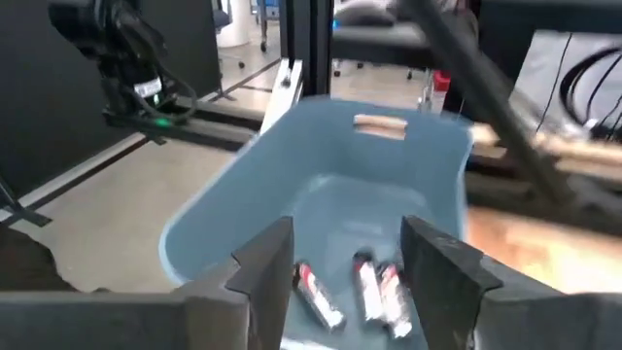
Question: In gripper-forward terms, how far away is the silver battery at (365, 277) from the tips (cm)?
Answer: 8.1 centimetres

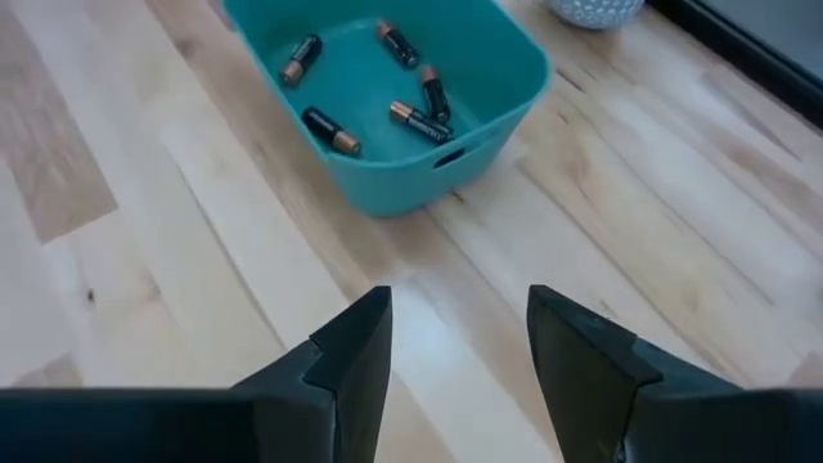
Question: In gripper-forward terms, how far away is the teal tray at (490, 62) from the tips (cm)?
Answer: 21.1 centimetres

